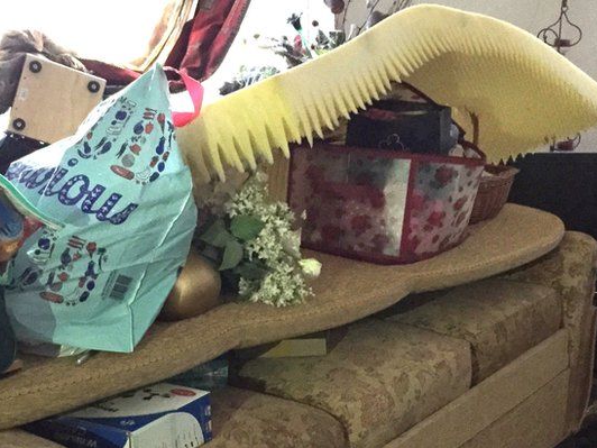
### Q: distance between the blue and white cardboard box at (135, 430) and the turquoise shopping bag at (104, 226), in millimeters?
310 millimeters

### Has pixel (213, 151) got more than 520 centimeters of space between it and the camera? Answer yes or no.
no

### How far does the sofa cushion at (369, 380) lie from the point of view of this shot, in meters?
2.280 meters

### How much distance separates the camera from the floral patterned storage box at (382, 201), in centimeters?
245.6 centimeters

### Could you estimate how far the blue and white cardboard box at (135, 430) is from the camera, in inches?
74.2 inches

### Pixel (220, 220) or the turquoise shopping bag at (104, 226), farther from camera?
pixel (220, 220)

